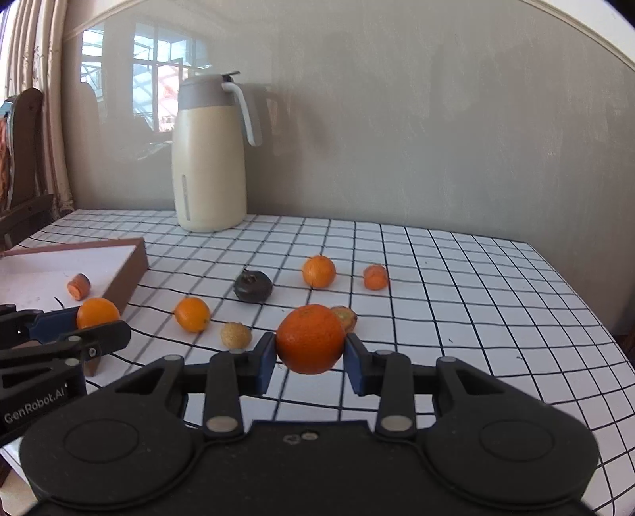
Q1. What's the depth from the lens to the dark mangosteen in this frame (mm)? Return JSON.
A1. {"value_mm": 317}

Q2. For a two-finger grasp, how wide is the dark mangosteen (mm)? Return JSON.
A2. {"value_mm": 44}

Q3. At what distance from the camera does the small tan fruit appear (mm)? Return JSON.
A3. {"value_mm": 249}

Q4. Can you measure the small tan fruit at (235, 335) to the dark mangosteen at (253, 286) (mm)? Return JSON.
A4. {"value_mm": 79}

